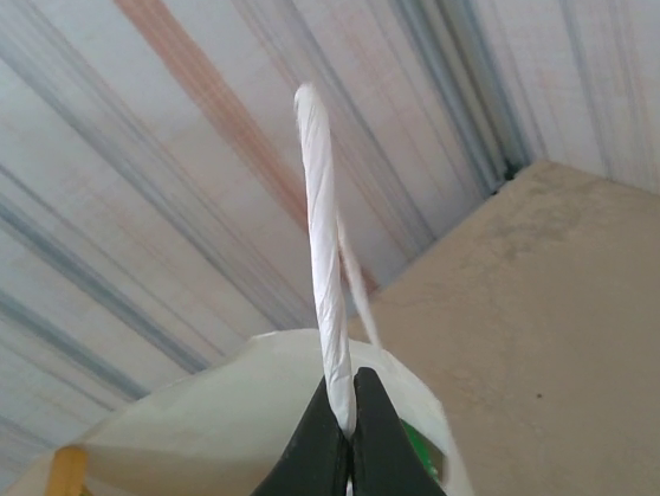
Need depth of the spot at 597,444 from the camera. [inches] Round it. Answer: 13 inches
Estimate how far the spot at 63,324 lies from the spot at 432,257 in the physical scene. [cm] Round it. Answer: 42 centimetres
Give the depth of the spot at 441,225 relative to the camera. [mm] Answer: 638 millimetres
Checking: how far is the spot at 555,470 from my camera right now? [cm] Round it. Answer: 33 centimetres
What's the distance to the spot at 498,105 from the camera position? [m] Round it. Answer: 0.55 metres
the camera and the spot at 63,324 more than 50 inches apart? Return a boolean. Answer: False
